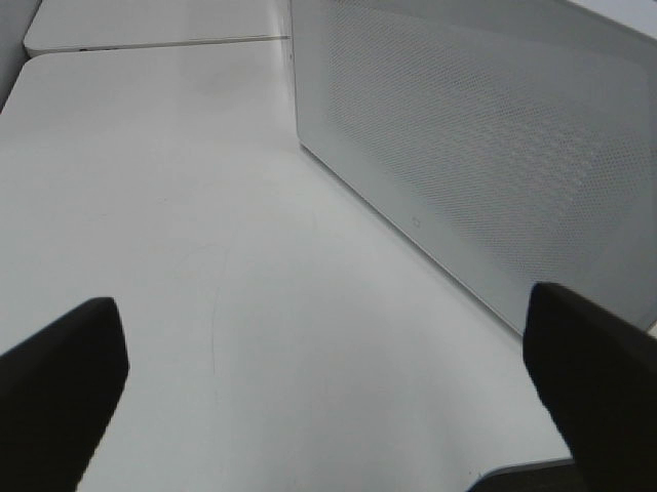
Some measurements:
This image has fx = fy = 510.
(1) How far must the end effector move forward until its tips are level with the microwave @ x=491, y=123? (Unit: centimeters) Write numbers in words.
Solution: twenty-one centimetres
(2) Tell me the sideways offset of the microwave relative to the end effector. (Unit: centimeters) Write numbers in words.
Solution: right by ten centimetres
